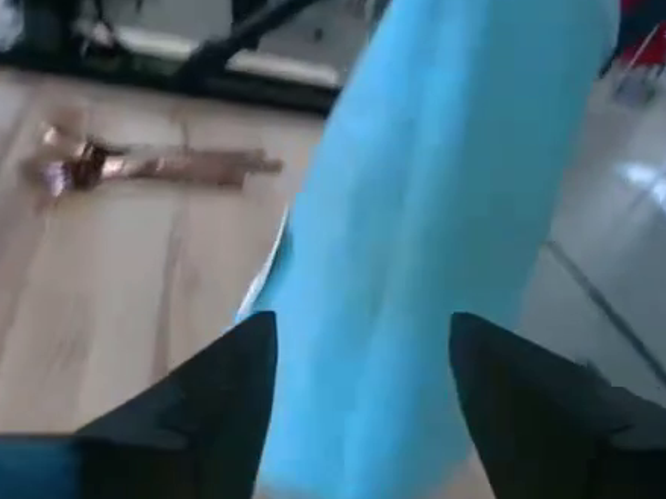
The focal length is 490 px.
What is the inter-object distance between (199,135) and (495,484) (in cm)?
48.2

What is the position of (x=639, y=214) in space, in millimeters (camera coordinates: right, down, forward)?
(1621, -185, 2611)

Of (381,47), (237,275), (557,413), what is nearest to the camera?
(557,413)

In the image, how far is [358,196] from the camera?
0.153m

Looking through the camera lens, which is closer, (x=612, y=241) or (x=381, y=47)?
(x=381, y=47)

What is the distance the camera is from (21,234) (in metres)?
0.335

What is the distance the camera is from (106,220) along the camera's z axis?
1.212ft

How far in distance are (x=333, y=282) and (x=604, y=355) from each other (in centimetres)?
174.7

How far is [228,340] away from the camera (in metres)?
0.088

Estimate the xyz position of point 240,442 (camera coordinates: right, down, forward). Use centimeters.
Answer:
(-1.3, 2.7, 6.9)

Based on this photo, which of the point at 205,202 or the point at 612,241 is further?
the point at 612,241

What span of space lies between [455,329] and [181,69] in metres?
0.529

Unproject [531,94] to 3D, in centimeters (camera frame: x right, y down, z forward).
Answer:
(6.3, -4.9, 15.8)

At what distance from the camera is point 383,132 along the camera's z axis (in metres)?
0.149

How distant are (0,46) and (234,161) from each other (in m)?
0.258

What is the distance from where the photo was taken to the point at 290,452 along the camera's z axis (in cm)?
16.9

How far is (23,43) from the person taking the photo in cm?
48.5

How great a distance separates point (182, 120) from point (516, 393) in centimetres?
50.9

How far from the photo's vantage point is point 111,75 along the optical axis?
527 mm

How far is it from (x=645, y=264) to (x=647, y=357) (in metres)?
0.670

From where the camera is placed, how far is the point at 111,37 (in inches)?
21.54

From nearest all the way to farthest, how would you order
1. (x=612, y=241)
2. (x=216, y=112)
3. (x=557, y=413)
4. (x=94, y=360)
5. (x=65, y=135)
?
(x=557, y=413), (x=94, y=360), (x=65, y=135), (x=216, y=112), (x=612, y=241)

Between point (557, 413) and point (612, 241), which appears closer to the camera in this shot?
point (557, 413)
